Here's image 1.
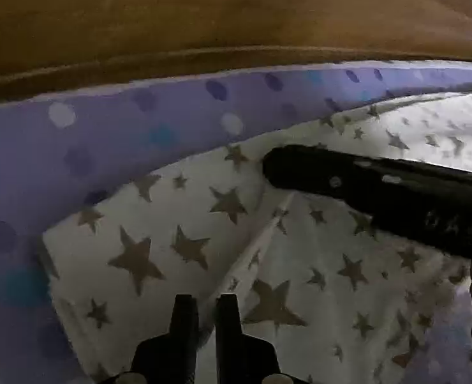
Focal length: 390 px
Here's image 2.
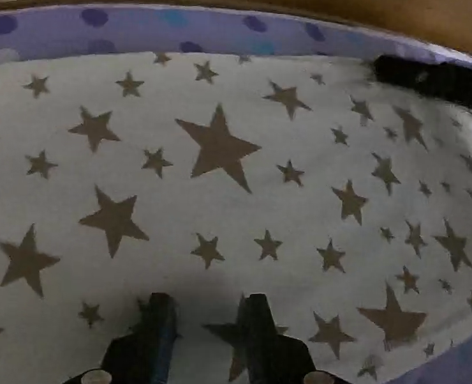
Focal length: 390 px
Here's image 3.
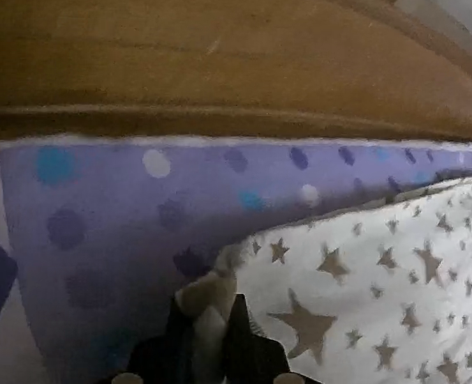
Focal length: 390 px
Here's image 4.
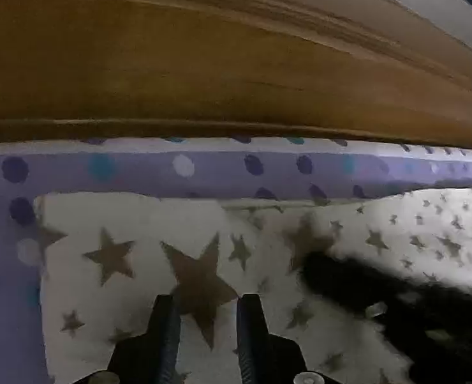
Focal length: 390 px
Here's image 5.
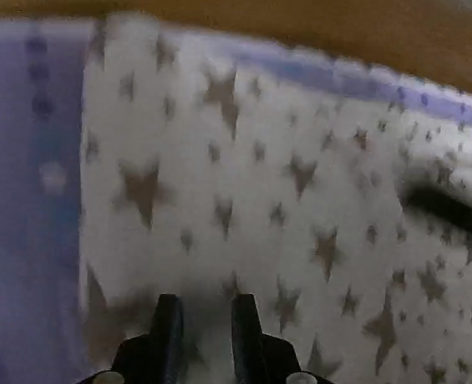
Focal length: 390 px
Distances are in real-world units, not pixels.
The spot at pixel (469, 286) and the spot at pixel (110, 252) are 245 millimeters apart.
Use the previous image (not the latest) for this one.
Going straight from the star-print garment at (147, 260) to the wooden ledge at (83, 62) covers 95 millimeters.
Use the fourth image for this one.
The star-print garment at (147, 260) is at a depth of 153 millimeters.
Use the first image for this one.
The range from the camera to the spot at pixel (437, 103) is 322 millimeters.
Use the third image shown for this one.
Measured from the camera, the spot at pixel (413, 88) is 267 millimeters away.
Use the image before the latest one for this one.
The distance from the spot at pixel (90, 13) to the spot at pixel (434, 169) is 317 millimeters.
